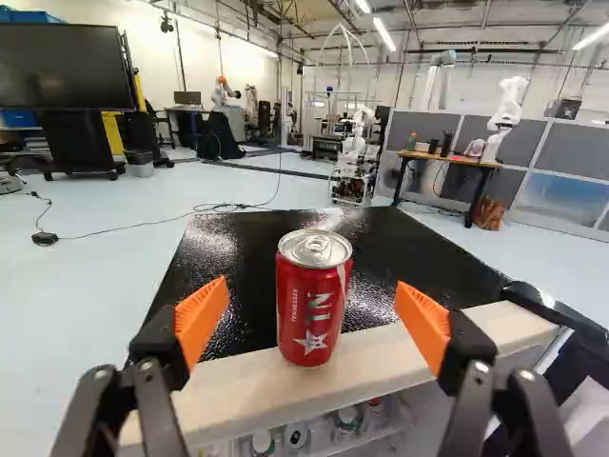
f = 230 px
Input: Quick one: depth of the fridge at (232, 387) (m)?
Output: around 0.179 m
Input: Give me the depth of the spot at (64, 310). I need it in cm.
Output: around 117.9 cm
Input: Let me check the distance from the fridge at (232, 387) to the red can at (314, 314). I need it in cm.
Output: around 8.8 cm
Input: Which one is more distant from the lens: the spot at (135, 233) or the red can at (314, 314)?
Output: the spot at (135, 233)
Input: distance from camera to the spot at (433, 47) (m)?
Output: around 6.351 m
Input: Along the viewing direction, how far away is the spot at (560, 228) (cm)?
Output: around 271.4 cm
